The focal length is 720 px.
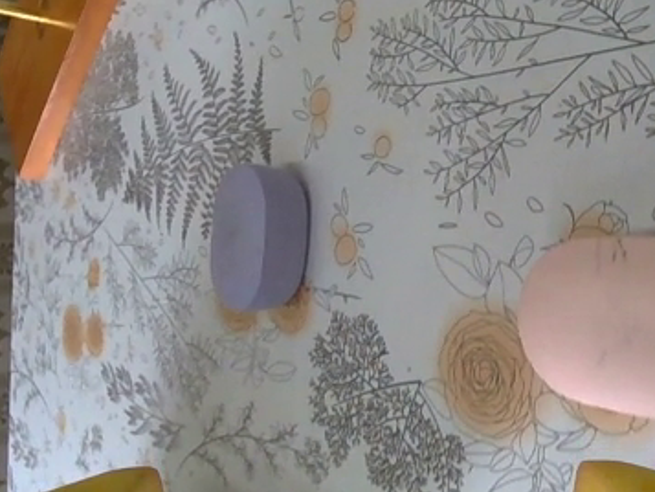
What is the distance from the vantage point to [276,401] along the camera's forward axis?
310 millimetres

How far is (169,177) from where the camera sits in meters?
0.390

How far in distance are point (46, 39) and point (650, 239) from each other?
457mm

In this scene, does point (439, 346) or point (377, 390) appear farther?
point (377, 390)

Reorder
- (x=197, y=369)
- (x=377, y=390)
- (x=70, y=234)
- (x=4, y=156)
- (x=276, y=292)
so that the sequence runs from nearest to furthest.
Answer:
(x=377, y=390) < (x=276, y=292) < (x=197, y=369) < (x=70, y=234) < (x=4, y=156)

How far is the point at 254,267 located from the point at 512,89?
12.0 centimetres

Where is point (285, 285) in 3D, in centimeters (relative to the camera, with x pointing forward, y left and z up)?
(28.7, 1.7, -1.6)

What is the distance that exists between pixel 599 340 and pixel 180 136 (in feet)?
0.891

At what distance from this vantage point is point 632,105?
0.184 metres

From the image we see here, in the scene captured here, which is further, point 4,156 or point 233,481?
point 4,156

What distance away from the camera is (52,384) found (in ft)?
1.757

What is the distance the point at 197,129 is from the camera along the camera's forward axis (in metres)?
0.367

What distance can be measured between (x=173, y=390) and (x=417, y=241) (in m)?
0.195

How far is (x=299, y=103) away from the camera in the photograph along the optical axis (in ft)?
0.979

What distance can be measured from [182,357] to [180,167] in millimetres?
99

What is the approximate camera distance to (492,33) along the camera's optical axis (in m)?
0.220

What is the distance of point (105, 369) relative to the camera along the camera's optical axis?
456mm

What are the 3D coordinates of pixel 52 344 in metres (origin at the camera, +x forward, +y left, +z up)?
(0.537, 0.202, -0.072)

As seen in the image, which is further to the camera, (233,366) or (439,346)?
(233,366)

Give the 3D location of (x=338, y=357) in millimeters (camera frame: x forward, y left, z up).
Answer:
(278, -4, -43)

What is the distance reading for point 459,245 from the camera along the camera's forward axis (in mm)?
231

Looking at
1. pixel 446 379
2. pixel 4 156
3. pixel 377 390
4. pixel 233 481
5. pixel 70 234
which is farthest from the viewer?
pixel 4 156

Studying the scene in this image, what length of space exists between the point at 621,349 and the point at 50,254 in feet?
1.535
